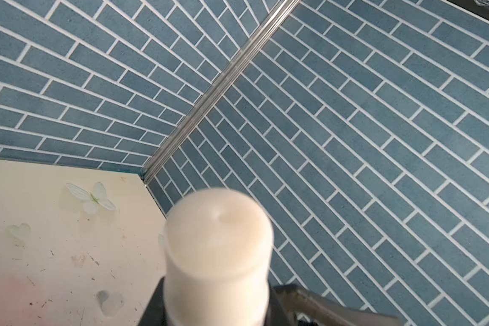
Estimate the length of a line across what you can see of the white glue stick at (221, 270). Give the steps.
True size ≈ 2.0 cm
Opposite edges: (166, 270), (267, 270)
Size in the image = 267 − 166 = 101 px
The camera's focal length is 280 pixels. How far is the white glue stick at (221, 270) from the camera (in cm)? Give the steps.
Distance = focal length × true size / size in the image = 280 × 2.0 / 101 = 5.5 cm
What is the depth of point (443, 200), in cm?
57.6
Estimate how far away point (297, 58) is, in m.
0.771
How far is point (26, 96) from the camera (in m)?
0.509
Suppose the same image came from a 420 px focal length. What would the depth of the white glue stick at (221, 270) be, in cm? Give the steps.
Distance = focal length × true size / size in the image = 420 × 2.0 / 101 = 8.3 cm
